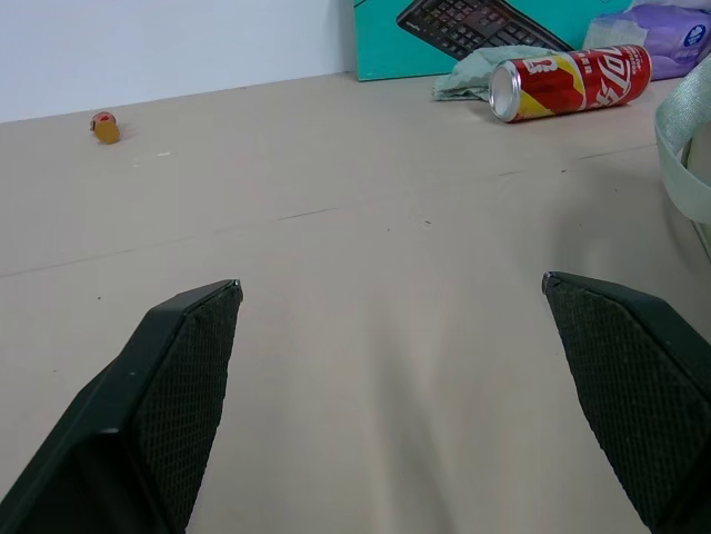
Where along the depth axis is the point at <400, 274>, counting from the camera?
[a] 45.9 cm [b] 24.0 cm [c] 87.8 cm
[b]
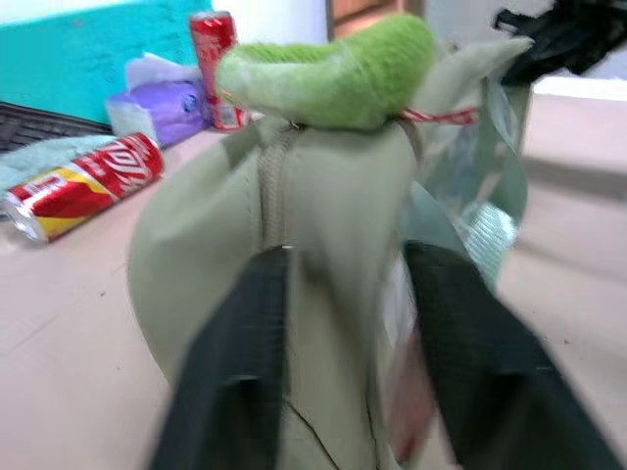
Where along the depth axis is the point at <544, 208>, counting from the camera?
[a] 68.1 cm [b] 33.9 cm
[b]
